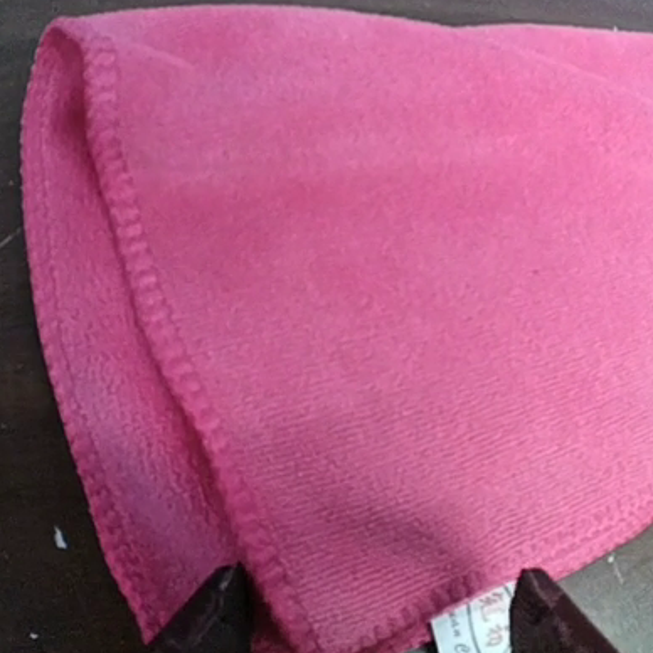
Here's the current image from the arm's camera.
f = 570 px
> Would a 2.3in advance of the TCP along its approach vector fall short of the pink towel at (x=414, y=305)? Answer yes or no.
No
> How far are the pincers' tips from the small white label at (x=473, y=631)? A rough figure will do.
The gap is 3cm.
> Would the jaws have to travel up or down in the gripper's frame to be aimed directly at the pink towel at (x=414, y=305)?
The gripper should go up.
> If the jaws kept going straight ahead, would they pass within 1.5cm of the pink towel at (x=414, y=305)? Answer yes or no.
No
